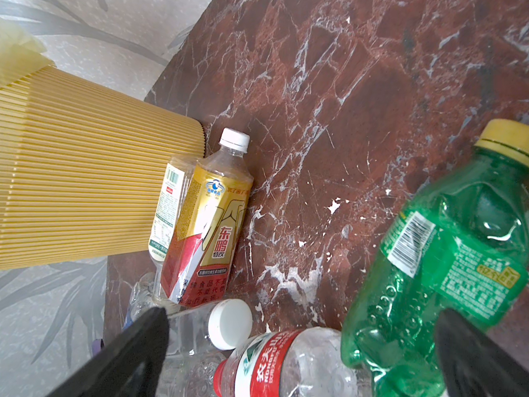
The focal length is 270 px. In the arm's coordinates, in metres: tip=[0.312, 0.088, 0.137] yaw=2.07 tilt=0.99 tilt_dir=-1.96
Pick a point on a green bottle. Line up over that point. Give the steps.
Green bottle: pixel (454, 255)
Going straight down, the gripper lands at: (396, 287)
Gap right in the picture ≈ 0.027 m
Gap up in the picture ≈ 0.016 m
Picture right, in the arm's axes = (cos(yaw), sin(yaw)) = (cos(2.07), sin(2.07)) = (-0.479, 0.878)
Picture up, in the arm's axes = (-sin(yaw), cos(yaw)) = (-0.878, -0.479)
Move = gap right × picture right + gap up × picture up = 0.027 × (-0.479, 0.878) + 0.016 × (-0.878, -0.479) = (-0.027, 0.016) m
New position = tip + move = (0.312, 0.088) + (-0.027, 0.016) = (0.285, 0.104) m
Length of the move = √((-0.027)² + 0.016²) = 0.031 m
Lined up before the move (within 0.02 m)? 0.031 ≥ 0.02, so no
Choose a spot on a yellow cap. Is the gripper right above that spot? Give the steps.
Yellow cap: pixel (510, 137)
Going straight down, the gripper lands at: (396, 287)
Gap right in the picture ≈ 0.060 m
Gap up in the picture ≈ 0.072 m
Picture right, in the arm's axes = (cos(yaw), sin(yaw)) = (cos(2.07), sin(2.07)) = (-0.479, 0.878)
Picture up, in the arm's axes = (-sin(yaw), cos(yaw)) = (-0.878, -0.479)
Move = gap right × picture right + gap up × picture up = 0.060 × (-0.479, 0.878) + 0.072 × (-0.878, -0.479) = (-0.092, 0.018) m
New position = tip + move = (0.312, 0.088) + (-0.092, 0.018) = (0.220, 0.106) m
Length of the move = √((-0.092)² + 0.018²) = 0.094 m
Lined up (within 0.02 m)? 0.094 ≥ 0.02, so no
